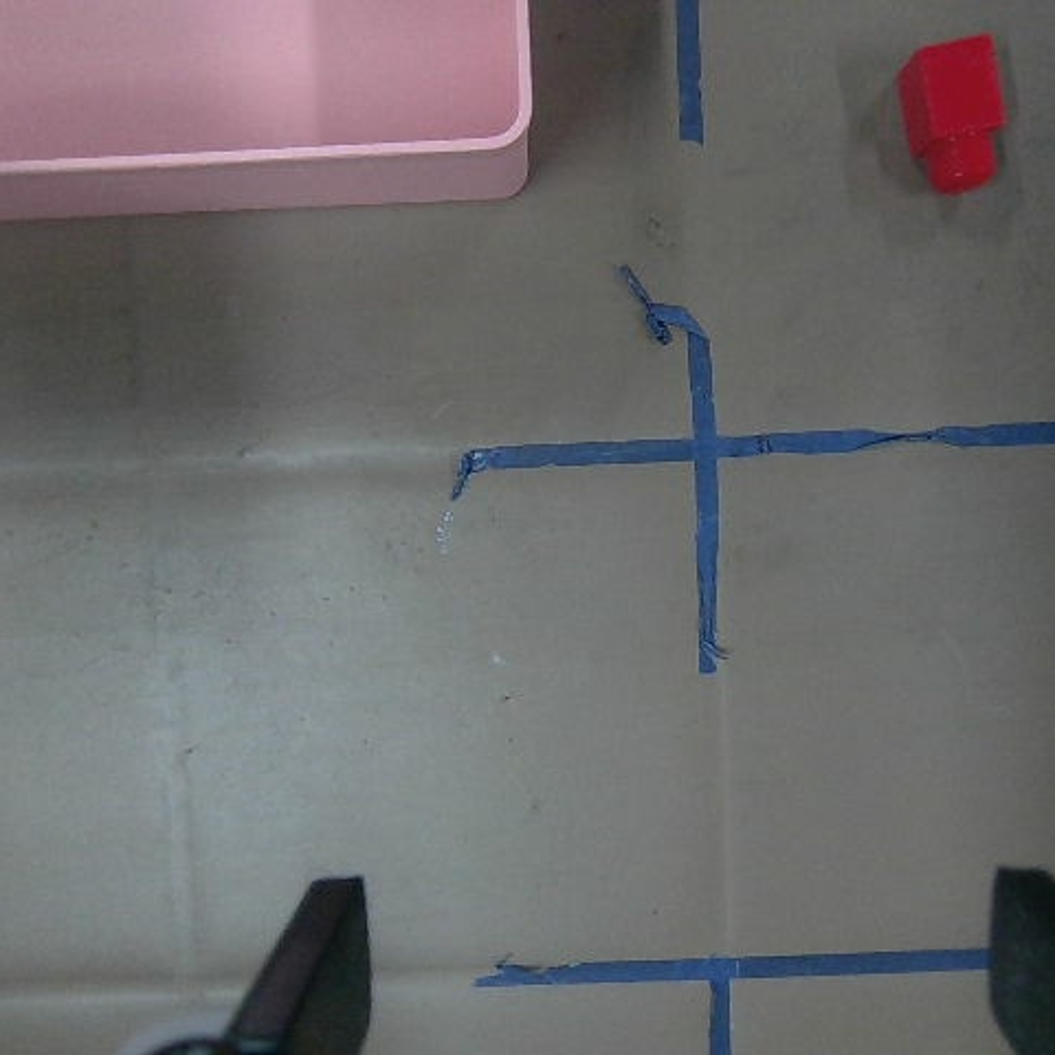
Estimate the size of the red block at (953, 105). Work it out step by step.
Actual size ≈ 5.8 cm
Edge pixels: (942, 45), (970, 187)
Size in the image = √((970 − 942)² + (187 − 45)²) = 145 px
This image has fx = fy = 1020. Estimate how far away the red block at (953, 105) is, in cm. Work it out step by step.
Depth = focal length × actual size / size in the image = 1020 × 5.8 / 145 = 40.8 cm
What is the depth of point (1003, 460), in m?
0.46
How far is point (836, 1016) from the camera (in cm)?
47.4
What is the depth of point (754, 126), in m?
0.45
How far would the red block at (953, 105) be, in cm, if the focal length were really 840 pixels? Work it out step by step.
Depth = focal length × actual size / size in the image = 840 × 5.8 / 145 = 33.6 cm
